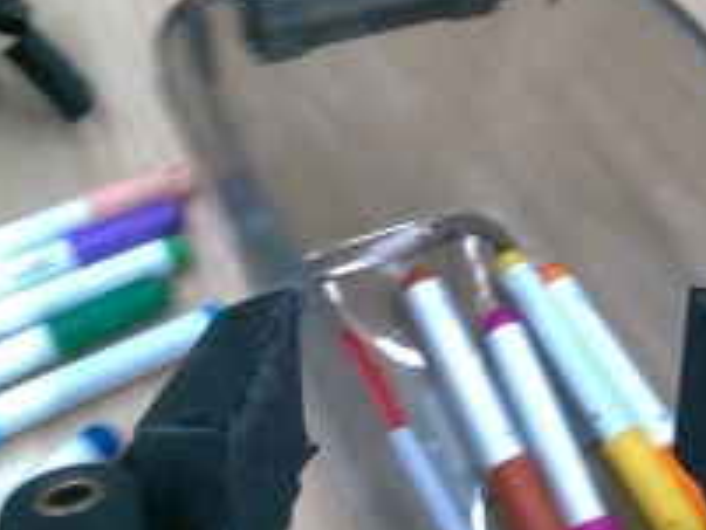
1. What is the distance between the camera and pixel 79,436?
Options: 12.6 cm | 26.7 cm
26.7 cm
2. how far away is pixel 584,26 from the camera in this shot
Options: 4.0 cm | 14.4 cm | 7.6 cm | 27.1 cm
27.1 cm
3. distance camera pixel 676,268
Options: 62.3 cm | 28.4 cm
28.4 cm
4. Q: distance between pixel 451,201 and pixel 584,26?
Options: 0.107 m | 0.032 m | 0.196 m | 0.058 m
0.107 m
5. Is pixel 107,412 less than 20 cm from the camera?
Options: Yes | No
No
